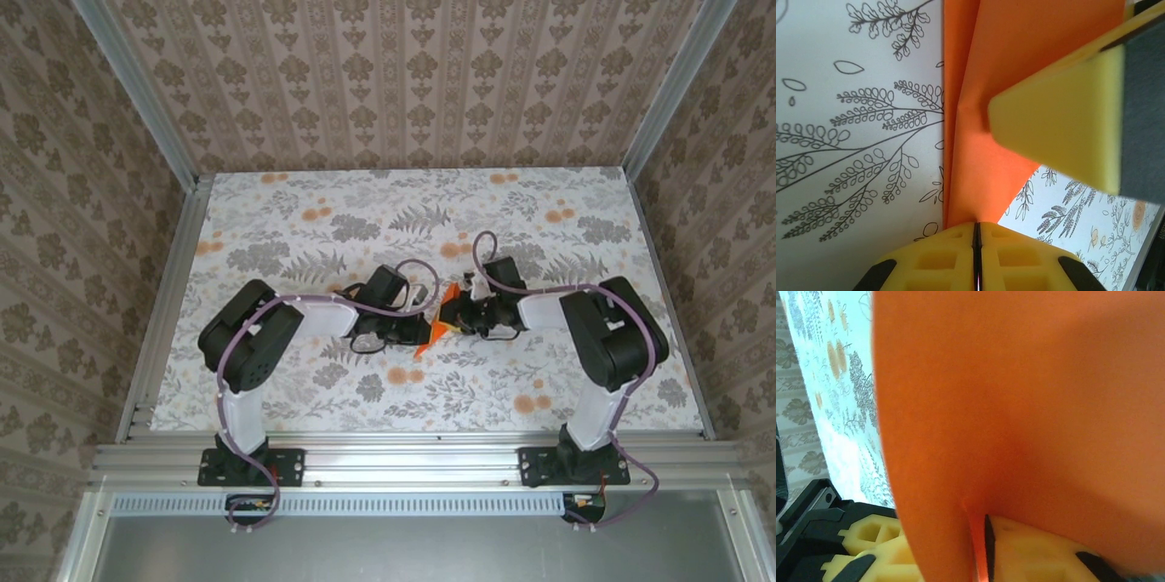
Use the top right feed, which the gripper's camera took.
The folded orange paper @ column 982, row 176 — depth?
Answer:
It's roughly 9.1 cm from the lens.
Measure the surface at column 1007, row 252 to the folded orange paper @ column 982, row 176, straight line.
Answer:
Around 2.9 cm, point to point.
farther from camera: the surface at column 1118, row 225 or the surface at column 1034, row 182?
Answer:
The farther one is the surface at column 1118, row 225.
